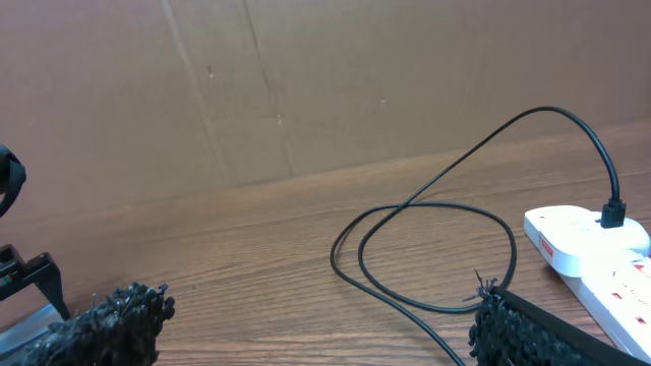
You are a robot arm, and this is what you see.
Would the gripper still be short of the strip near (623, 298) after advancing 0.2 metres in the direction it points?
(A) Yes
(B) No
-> (B)
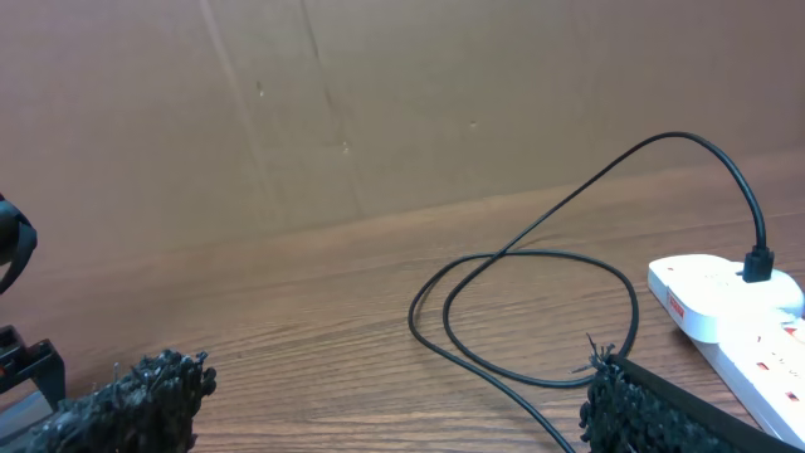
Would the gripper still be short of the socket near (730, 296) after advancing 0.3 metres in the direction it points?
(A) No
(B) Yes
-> (A)
